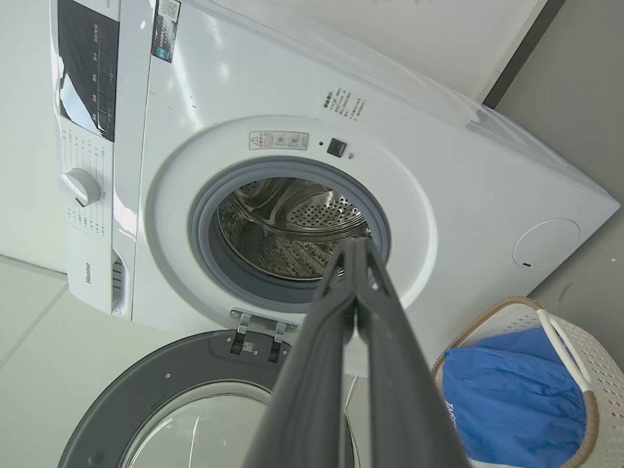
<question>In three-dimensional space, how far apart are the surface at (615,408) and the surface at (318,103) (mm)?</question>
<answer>503 mm.</answer>
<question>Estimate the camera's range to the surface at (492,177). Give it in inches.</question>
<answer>17.0 in.</answer>
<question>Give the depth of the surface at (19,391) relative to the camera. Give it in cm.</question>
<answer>102.7 cm.</answer>
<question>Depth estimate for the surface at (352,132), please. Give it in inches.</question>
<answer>16.5 in.</answer>
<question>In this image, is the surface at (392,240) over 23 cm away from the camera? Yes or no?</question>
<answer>Yes.</answer>
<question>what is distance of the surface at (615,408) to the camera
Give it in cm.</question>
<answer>31.8 cm.</answer>
